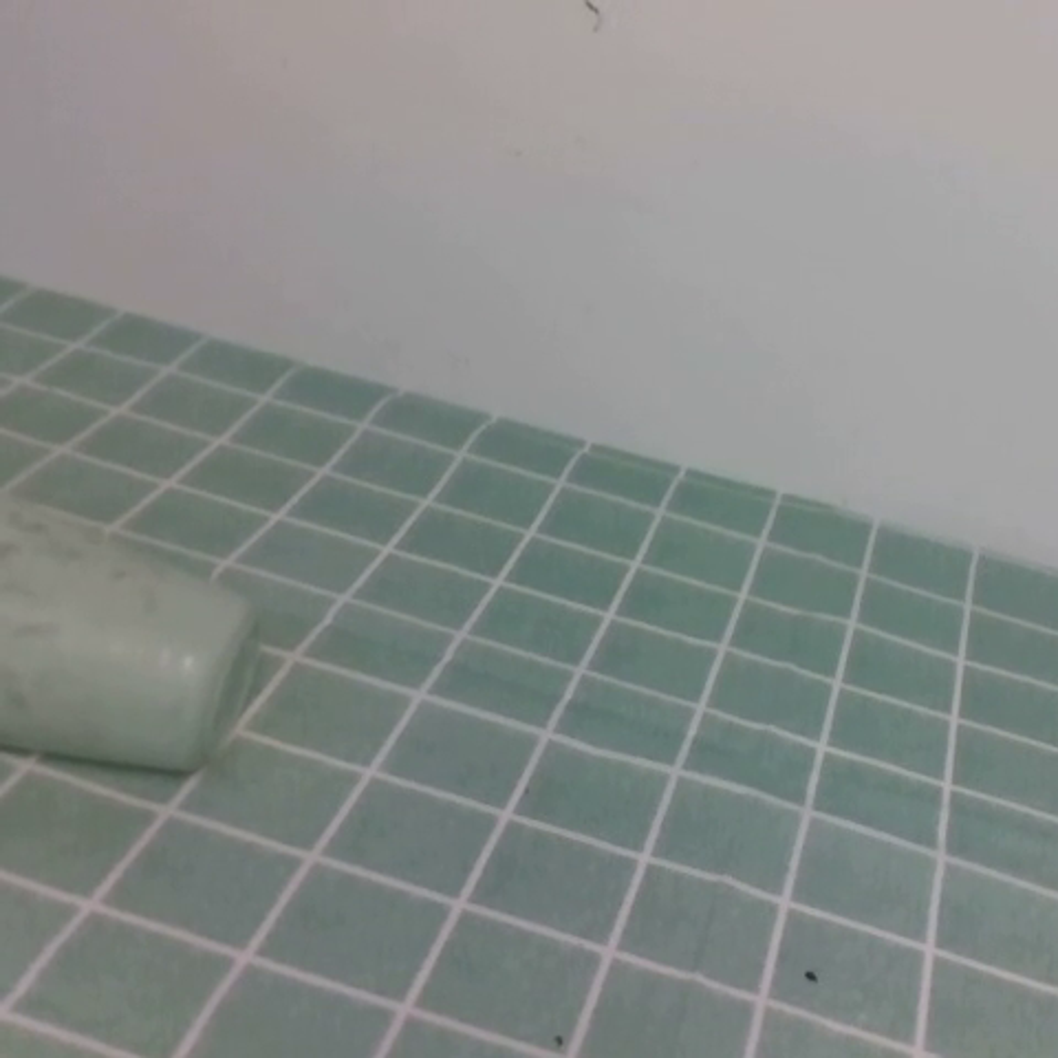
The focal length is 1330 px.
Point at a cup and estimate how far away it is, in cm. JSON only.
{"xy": [98, 660], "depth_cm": 41.9}
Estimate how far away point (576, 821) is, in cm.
45.0
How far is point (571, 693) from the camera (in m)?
0.50
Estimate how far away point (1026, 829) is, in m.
0.49
